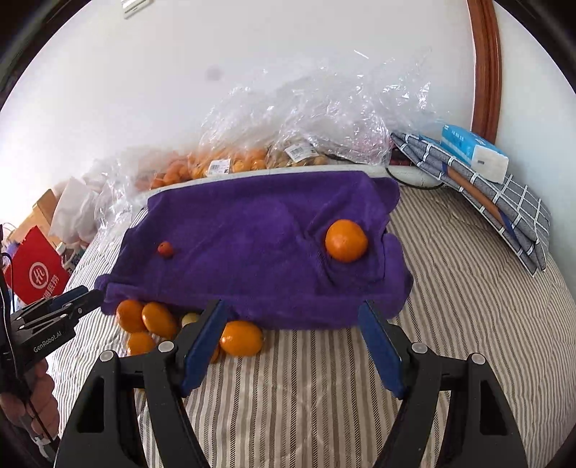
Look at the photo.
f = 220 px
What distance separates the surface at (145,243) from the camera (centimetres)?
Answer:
27.5 cm
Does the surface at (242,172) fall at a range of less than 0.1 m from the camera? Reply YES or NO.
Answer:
NO
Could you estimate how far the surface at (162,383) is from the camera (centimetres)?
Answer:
5.1 cm
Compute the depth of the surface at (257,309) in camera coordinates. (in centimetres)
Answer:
17.4 cm
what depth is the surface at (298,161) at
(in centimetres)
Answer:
35.6 cm
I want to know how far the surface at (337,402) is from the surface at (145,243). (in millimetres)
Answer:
311 mm
